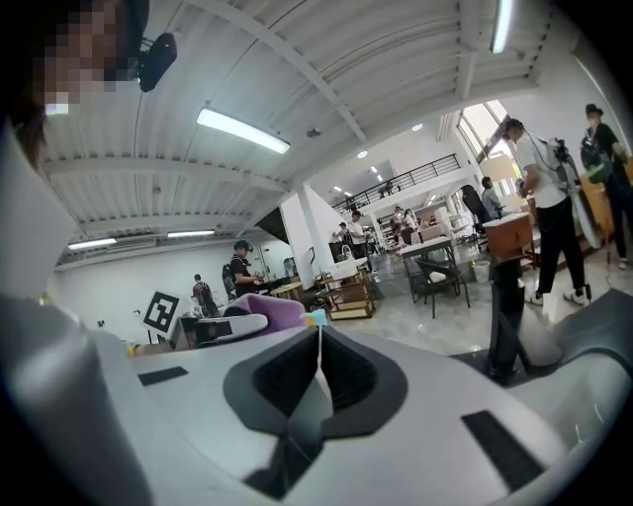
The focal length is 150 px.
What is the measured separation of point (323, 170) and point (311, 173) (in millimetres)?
276

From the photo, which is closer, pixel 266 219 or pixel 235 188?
pixel 235 188

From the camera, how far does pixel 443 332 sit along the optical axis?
1.075 m

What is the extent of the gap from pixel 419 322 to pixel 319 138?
297.7 centimetres

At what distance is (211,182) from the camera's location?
218.9 cm

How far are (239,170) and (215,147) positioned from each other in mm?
686

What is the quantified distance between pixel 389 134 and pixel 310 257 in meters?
3.121

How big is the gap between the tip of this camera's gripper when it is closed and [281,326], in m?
0.142

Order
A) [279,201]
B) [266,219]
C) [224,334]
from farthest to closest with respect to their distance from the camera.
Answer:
[266,219]
[279,201]
[224,334]

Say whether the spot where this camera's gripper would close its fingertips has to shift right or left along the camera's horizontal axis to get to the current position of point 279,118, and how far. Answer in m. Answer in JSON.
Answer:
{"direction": "left", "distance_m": 0.518}

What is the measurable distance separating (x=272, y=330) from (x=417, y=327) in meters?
1.724

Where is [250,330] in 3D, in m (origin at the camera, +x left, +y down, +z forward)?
(0.097, 0.108, 0.184)

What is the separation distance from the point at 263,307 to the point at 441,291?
2.540 meters

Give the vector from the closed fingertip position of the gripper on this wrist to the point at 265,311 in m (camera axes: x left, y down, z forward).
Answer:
(0.078, 0.038, 0.111)

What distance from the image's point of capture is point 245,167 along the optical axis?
2.220 metres

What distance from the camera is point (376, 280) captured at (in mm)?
2594

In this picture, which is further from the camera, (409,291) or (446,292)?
(409,291)

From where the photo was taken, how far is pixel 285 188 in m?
3.106

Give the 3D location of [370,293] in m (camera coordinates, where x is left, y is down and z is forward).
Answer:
(-0.801, 0.628, 2.273)

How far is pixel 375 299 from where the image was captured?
8.275ft

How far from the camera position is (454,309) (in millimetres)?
1296

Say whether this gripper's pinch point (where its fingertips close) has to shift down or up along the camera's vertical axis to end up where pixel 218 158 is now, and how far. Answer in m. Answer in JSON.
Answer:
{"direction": "up", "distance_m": 1.490}

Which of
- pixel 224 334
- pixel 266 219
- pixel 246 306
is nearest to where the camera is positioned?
pixel 224 334

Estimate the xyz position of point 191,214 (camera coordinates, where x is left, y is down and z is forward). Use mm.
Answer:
(3034, -917, 2819)

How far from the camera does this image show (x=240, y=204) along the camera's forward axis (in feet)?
11.066

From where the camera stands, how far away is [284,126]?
5.418ft

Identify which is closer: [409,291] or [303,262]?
[409,291]
